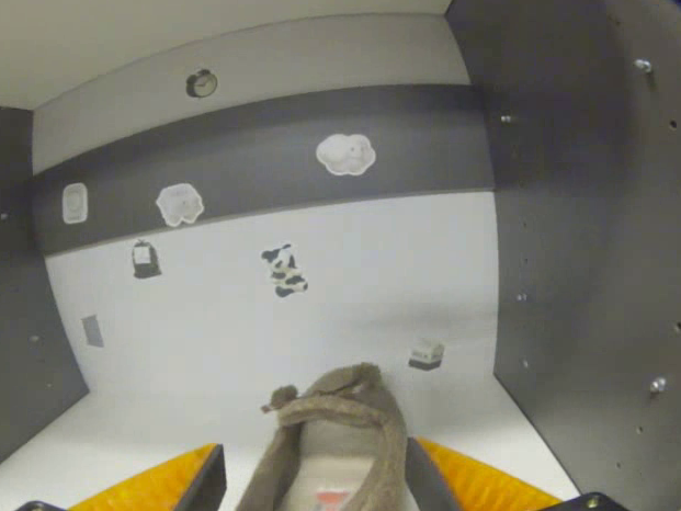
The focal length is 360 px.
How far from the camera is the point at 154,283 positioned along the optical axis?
32.6 cm

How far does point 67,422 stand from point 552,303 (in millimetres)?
500

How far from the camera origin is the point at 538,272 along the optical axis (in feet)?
0.776

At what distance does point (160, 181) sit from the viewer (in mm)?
309

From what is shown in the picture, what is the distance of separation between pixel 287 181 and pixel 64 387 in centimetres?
38.0

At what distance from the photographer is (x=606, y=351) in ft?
0.485

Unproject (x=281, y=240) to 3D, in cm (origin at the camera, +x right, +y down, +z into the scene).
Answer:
(-5.4, -1.6, 31.8)

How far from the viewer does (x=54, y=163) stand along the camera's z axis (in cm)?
30.1

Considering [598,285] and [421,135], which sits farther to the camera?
[421,135]

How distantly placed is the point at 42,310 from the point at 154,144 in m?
0.254

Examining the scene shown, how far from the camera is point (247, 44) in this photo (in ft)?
0.939

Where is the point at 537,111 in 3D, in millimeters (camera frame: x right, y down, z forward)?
(134, -115, 192)

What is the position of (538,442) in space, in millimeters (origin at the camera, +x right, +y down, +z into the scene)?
(165, 160, 210)

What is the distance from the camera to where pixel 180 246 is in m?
0.319

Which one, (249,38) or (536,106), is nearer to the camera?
(536,106)

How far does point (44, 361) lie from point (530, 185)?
51.7 centimetres

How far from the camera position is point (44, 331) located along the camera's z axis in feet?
0.956

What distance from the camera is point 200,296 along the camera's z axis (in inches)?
12.85

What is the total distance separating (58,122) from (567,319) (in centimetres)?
54.5

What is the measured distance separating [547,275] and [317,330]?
21.5 cm

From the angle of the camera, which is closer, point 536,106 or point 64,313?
point 536,106
